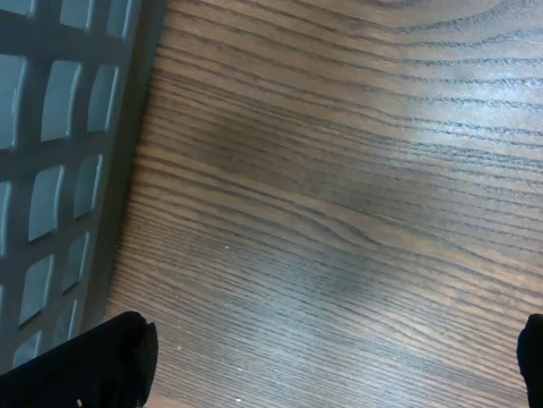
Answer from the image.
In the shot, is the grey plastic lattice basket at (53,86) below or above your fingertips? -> above
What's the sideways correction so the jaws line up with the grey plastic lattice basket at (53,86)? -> 3.2 in left
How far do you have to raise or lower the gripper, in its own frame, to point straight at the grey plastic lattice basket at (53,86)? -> 2.2 in up
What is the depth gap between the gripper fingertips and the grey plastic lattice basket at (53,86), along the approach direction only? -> ~1.7 in
